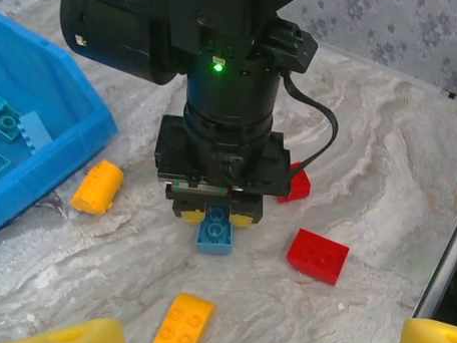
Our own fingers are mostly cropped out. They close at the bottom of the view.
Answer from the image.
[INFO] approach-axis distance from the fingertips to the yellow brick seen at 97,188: 27.2 centimeters
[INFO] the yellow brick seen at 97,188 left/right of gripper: left
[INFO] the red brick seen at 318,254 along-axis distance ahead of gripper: 21.8 centimeters
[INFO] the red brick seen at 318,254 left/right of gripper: right
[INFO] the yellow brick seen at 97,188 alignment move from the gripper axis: 15.7 centimeters left / 8.6 centimeters down
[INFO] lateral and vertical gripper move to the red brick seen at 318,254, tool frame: 5.0 centimeters right / 12.3 centimeters down
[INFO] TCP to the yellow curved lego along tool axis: 16.3 centimeters
